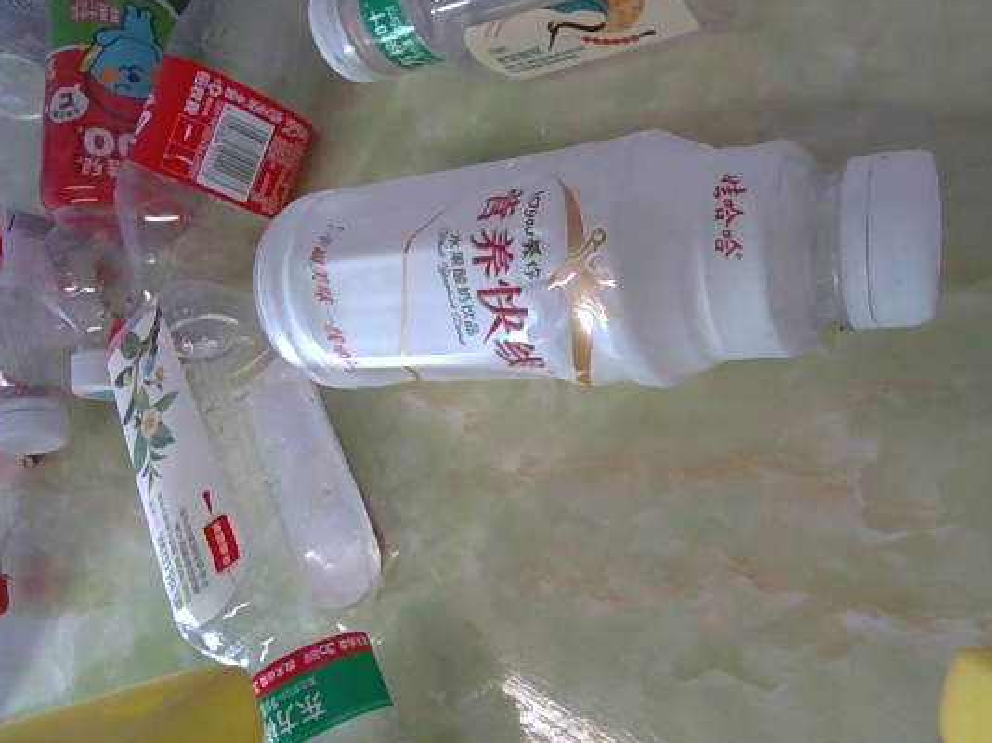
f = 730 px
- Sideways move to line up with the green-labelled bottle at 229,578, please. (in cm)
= left 11.5
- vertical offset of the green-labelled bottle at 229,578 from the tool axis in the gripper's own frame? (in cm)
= down 7.3
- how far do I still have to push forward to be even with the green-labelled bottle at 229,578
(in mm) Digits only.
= 117
